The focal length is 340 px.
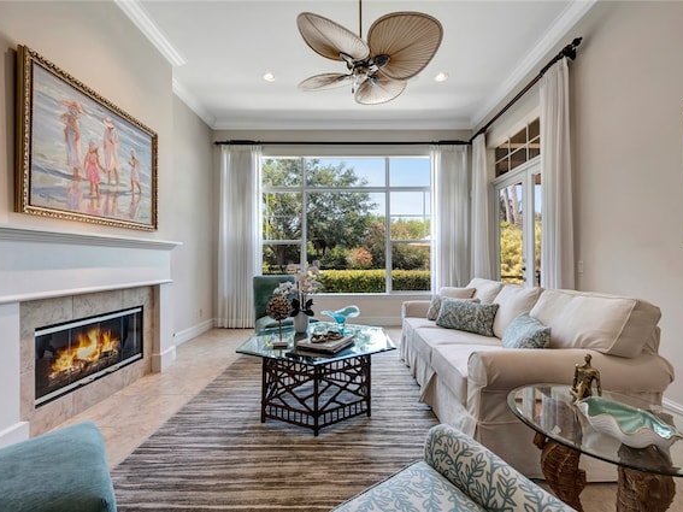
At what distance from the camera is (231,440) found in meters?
2.09

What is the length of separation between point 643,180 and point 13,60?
4.07 m

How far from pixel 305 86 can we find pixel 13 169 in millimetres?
1981

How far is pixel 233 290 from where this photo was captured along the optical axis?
5.42 metres

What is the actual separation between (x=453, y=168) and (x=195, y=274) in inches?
168

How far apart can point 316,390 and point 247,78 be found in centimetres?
380

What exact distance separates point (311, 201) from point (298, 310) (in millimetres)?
3235

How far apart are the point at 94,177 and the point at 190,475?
2.19 m

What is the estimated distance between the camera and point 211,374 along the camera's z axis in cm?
329

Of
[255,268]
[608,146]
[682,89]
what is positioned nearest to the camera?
[682,89]

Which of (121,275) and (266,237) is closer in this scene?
(121,275)

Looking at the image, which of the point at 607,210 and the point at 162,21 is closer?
the point at 607,210

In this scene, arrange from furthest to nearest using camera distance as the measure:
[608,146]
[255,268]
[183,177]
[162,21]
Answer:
[255,268] → [183,177] → [162,21] → [608,146]

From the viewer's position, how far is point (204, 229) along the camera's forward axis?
524 cm

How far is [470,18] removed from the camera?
3075 millimetres

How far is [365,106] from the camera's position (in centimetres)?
490

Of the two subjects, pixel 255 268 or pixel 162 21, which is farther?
pixel 255 268

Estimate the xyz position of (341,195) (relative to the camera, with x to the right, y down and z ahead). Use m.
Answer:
(0.01, -1.01, 5.66)

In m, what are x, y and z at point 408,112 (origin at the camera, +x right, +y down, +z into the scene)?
(1.02, -2.16, 5.07)

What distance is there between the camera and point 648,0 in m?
2.22

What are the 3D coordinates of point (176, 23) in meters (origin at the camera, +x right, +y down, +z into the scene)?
(-1.54, -2.17, 3.21)

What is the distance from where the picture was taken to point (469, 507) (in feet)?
2.89

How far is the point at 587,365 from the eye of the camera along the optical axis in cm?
126
